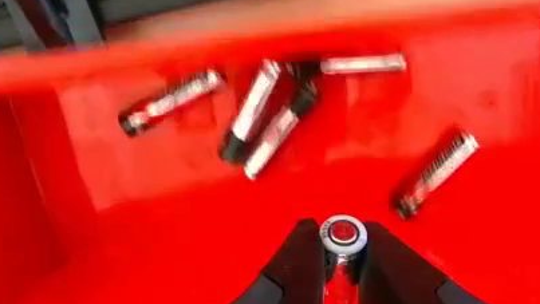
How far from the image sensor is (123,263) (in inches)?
6.51

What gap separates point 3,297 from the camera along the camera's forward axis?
14.6 centimetres

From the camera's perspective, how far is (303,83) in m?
0.159

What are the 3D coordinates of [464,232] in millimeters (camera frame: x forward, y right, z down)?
(169, 78, 32)

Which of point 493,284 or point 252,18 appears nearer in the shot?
point 493,284

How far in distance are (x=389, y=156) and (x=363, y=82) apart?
0.031m

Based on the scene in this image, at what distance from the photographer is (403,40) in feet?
0.515

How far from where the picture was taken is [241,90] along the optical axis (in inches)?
6.45

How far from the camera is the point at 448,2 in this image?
0.496ft

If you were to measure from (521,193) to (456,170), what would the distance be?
3.1 centimetres

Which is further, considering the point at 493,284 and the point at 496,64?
the point at 496,64

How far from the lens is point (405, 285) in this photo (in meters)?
0.070

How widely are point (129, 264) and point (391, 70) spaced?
12.1cm

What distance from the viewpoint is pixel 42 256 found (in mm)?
167

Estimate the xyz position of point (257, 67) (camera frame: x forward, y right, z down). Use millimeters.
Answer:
(159, -4, -30)

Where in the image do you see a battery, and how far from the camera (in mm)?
(341, 265), 92 mm

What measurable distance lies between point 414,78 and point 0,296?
0.164 m
